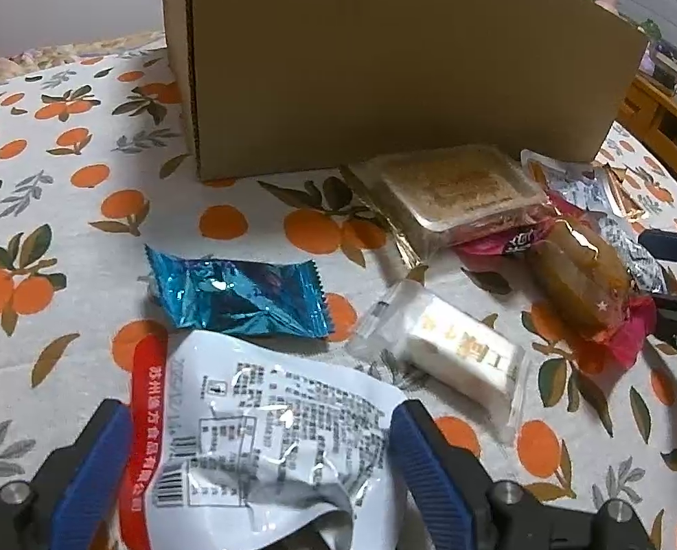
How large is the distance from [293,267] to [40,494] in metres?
0.116

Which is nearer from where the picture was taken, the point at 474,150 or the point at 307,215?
the point at 307,215

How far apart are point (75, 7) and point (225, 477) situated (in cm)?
213.1

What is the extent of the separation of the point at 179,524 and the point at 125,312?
80 mm

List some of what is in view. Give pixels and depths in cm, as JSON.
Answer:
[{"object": "blue foil wrapper", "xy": [237, 297], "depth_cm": 13.1}]

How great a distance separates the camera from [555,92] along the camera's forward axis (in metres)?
0.223

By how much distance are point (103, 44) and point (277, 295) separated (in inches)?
52.08

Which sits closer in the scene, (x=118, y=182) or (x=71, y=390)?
(x=71, y=390)

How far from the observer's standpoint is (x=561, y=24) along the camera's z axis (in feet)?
0.594

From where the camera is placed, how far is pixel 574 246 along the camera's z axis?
16.2 centimetres

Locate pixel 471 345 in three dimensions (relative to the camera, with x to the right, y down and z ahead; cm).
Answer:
(4.5, 2.3, 13.6)

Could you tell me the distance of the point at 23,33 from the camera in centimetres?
130.8

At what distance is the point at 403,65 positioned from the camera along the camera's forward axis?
6.97 inches

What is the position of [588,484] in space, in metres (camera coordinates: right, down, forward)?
(0.098, 0.074, 0.124)

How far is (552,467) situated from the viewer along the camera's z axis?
0.415 feet

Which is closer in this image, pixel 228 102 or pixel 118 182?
pixel 228 102

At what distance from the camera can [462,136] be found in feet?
0.744

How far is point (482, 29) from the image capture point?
0.565 ft
